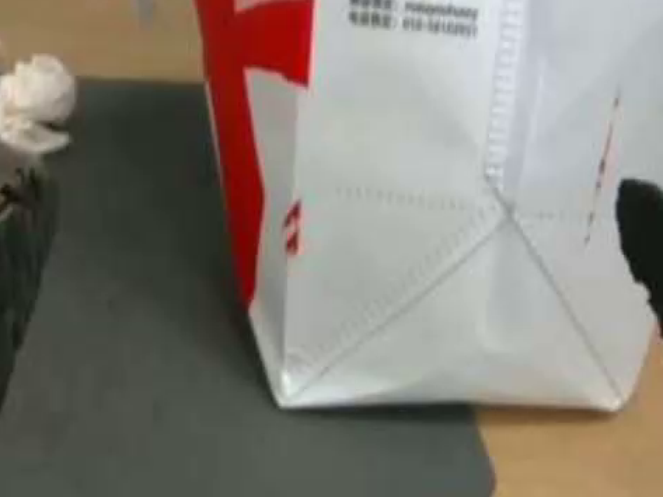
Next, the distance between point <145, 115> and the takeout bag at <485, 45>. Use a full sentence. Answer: Taking depth into account, point <145, 115> and the takeout bag at <485, 45> are 356 mm apart.
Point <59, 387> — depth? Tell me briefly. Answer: The distance between the lens and point <59, 387> is 354 mm.
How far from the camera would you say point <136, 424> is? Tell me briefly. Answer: The depth of point <136, 424> is 344 mm.
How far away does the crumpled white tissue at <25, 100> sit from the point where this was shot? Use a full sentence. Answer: From the viewpoint of this photo, the crumpled white tissue at <25, 100> is 512 mm away.
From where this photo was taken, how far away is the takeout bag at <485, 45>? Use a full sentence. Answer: The distance between the camera and the takeout bag at <485, 45> comes out to 306 mm.
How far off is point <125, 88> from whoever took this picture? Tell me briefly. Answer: By my estimate, point <125, 88> is 609 mm from the camera.
